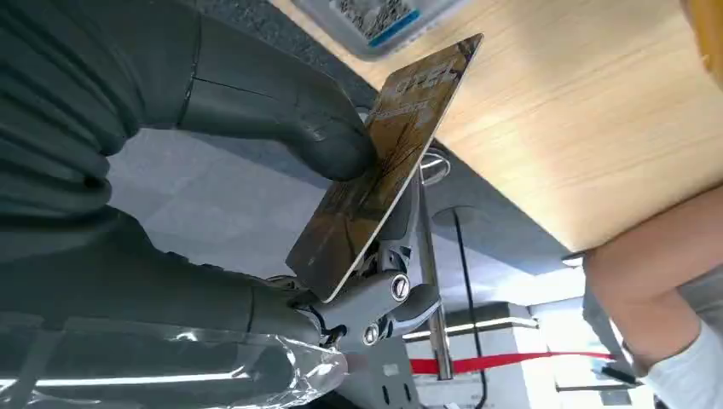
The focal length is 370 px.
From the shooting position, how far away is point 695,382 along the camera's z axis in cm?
44.3

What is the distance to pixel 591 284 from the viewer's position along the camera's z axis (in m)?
0.47

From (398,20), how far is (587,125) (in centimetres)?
17.5

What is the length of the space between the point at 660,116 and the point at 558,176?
7.9cm

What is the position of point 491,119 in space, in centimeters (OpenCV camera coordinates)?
(8.0, -5.4, 22.9)

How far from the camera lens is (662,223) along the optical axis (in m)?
0.39

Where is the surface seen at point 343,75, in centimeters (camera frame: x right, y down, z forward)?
(-6.0, -41.7, 116.6)

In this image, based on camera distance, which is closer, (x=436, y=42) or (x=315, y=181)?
(x=436, y=42)

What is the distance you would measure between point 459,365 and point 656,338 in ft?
3.54

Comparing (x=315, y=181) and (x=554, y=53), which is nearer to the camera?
(x=554, y=53)

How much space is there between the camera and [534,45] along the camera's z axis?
0.18 metres

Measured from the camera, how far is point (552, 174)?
29.6 centimetres

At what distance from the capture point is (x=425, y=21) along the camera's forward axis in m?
0.13

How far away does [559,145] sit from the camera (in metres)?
0.26

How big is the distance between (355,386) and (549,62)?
3.336 ft

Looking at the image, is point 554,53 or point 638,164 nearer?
point 554,53

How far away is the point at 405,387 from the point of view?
107.3cm

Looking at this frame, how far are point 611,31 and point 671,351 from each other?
455mm

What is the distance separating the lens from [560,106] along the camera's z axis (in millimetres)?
223

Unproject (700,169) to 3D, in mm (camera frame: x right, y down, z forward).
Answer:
(284, -32, 307)

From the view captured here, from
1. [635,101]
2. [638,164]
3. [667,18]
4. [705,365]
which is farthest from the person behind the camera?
[705,365]

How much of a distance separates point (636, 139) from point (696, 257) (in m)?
0.21

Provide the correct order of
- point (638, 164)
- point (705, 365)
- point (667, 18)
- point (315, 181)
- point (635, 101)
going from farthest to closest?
point (315, 181)
point (705, 365)
point (638, 164)
point (635, 101)
point (667, 18)
